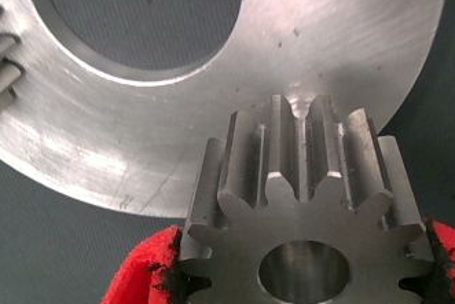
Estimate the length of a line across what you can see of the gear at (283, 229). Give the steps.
Physical size: about 3.9 cm
Opposite edges: (181, 255), (412, 197)
Size in the image = sqrt((412 - 181)^2 + (255 - 197)^2) = 238 px
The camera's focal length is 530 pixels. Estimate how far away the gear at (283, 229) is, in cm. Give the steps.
Depth = focal length * physical size / size in the image = 530 * 3.9 / 238 = 8.7 cm
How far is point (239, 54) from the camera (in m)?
0.12
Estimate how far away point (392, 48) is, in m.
0.12
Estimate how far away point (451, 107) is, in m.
0.13
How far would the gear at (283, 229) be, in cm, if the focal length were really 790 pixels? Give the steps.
Depth = focal length * physical size / size in the image = 790 * 3.9 / 238 = 12.9 cm
